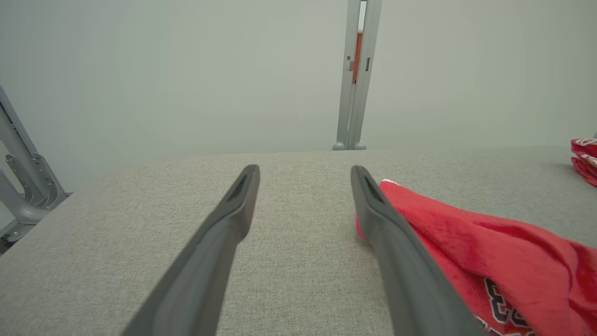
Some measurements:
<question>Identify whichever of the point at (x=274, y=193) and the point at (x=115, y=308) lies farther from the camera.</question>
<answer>The point at (x=274, y=193), it's more distant.</answer>
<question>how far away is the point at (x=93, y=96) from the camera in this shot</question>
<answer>It's roughly 63.1 centimeters from the lens.</answer>
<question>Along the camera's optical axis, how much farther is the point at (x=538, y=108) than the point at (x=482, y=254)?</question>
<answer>55.8 centimeters farther.</answer>
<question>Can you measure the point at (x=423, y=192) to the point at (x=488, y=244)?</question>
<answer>My estimate is 15.9 centimeters.</answer>
